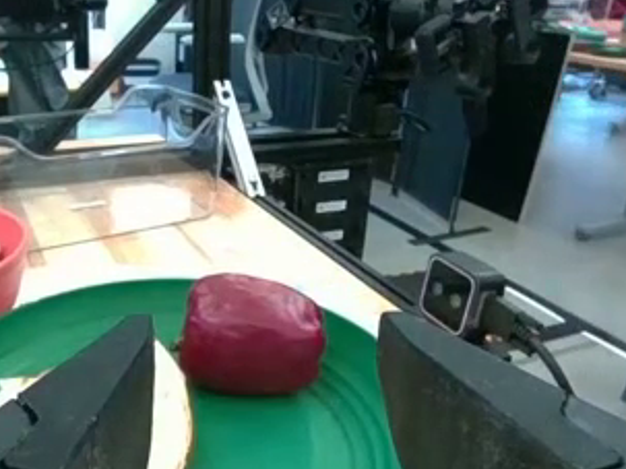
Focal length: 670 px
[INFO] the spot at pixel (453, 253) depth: 48 cm.
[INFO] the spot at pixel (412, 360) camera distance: 9 cm.
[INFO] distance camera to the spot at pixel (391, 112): 93 cm.
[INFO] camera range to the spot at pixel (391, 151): 95 cm.
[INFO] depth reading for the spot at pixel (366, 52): 88 cm.
